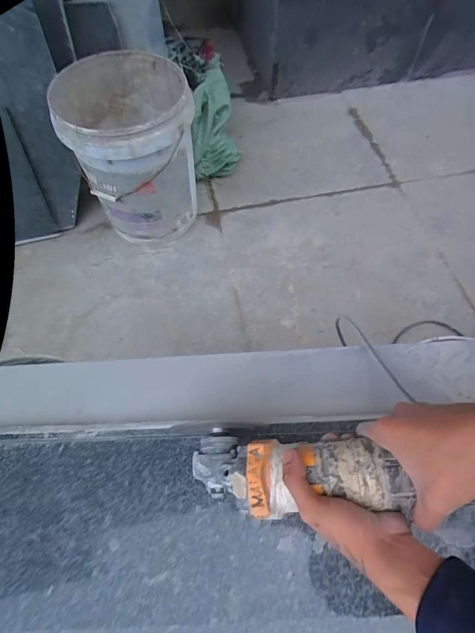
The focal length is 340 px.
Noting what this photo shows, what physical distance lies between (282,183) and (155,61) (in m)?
0.503

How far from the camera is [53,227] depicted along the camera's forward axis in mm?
1048

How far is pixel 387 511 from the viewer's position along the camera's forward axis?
29.7 cm

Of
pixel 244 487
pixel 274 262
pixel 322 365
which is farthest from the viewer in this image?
pixel 274 262

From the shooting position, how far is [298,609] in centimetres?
34.0

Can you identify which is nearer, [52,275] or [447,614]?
[447,614]

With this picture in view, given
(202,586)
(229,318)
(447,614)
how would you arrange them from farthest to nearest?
(229,318), (202,586), (447,614)

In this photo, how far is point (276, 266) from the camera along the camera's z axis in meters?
0.985

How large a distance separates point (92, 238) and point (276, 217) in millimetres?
574

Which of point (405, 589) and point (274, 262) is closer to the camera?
point (405, 589)

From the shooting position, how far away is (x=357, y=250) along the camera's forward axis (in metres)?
0.984

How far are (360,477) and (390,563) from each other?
0.061 m

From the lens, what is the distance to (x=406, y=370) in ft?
1.557

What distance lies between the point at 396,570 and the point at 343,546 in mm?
40

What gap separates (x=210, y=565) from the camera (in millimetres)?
357

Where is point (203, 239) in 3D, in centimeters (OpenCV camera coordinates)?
(-10.1, -22.6, 100.9)

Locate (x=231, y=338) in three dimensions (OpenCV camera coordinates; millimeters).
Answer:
(-16, 57, 871)

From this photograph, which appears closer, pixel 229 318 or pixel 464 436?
pixel 464 436

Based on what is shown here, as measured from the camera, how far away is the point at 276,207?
110.6 centimetres

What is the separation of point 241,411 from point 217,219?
771mm

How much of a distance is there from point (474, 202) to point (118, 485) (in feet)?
4.203

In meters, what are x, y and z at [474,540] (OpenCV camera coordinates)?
(0.252, 0.238, 0.365)

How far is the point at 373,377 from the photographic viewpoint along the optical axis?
463 mm
